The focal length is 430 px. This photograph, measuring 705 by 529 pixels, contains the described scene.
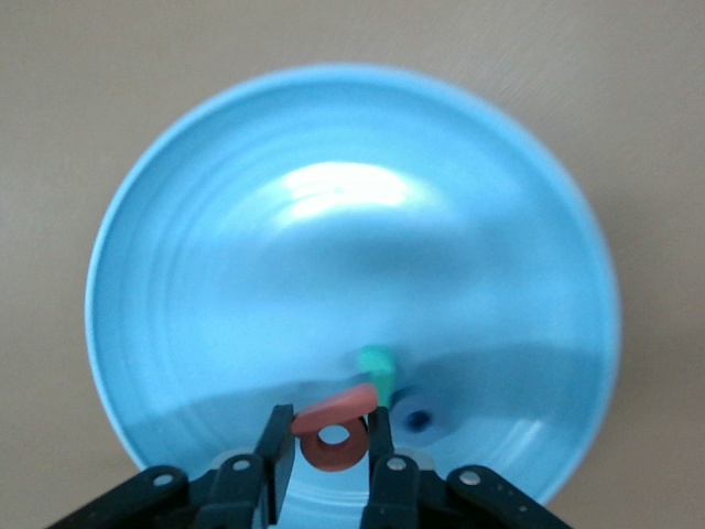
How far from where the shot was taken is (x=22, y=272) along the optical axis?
0.19 m

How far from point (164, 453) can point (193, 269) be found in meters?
0.08

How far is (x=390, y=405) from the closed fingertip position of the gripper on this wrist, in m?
0.03

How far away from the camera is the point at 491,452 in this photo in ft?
0.58

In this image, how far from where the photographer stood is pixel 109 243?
0.16 meters

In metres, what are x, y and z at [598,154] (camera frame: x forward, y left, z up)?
(0.164, -0.094, 0.044)

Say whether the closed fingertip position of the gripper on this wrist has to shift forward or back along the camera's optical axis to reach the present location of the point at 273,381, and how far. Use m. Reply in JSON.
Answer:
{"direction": "forward", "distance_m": 0.021}

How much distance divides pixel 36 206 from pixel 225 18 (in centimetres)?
11.6

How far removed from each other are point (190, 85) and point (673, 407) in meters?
0.24

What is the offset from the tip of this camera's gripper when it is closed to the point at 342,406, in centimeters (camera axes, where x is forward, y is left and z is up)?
(-1.7, -0.6, 1.5)

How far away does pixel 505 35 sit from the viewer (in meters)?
0.16

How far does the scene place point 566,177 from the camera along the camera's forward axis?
166 mm

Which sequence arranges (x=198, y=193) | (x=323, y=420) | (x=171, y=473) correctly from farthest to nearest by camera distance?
(x=198, y=193) > (x=323, y=420) > (x=171, y=473)

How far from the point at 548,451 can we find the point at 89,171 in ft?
0.73

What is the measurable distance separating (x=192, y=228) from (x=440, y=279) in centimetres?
10.2

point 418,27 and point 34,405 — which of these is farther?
point 34,405

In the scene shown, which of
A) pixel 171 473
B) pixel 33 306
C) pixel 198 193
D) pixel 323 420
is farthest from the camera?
pixel 33 306

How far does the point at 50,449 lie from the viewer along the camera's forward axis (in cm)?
20.9

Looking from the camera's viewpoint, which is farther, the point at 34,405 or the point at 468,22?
the point at 34,405

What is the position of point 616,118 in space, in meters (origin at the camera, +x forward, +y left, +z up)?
(0.161, -0.099, 0.057)

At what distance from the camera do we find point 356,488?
18.7cm

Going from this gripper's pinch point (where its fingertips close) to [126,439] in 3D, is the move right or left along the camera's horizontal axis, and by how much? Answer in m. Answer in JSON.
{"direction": "left", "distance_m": 0.084}

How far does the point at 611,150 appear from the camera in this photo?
0.535 feet

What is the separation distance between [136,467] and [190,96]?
17.6 centimetres

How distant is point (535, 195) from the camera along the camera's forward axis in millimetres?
149

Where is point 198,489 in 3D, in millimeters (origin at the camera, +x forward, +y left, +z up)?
(113, 42, -59)

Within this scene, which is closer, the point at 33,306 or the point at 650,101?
the point at 650,101
